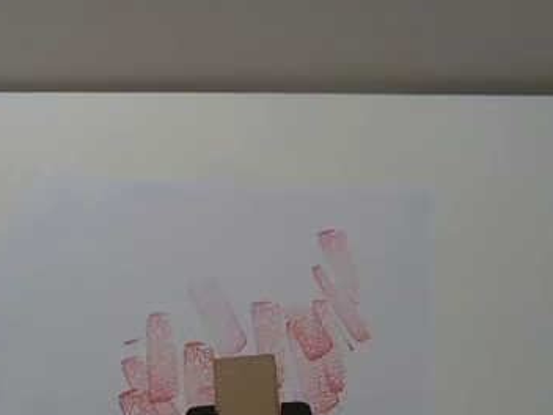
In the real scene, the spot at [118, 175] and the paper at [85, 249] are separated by 4.9 cm, point to point.
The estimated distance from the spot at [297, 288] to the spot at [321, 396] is 5.0 cm.
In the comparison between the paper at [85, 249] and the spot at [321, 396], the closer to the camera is the spot at [321, 396].
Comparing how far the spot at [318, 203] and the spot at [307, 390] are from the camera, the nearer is the spot at [307, 390].
